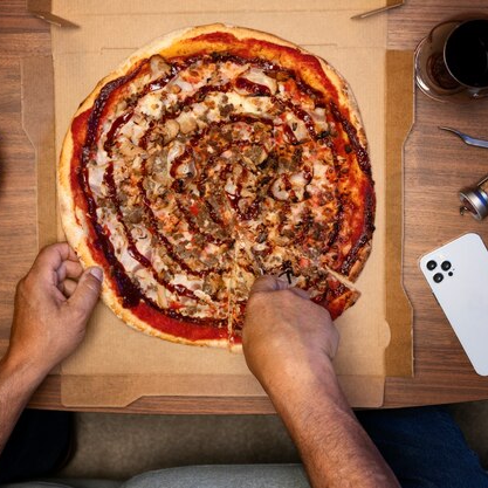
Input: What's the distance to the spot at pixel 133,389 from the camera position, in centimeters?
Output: 101.9
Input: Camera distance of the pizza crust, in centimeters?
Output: 102.7
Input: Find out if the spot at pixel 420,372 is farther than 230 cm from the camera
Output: No.
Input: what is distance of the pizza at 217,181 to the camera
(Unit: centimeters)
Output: 104.6
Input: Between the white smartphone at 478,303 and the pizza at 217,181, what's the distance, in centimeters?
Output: 31.4
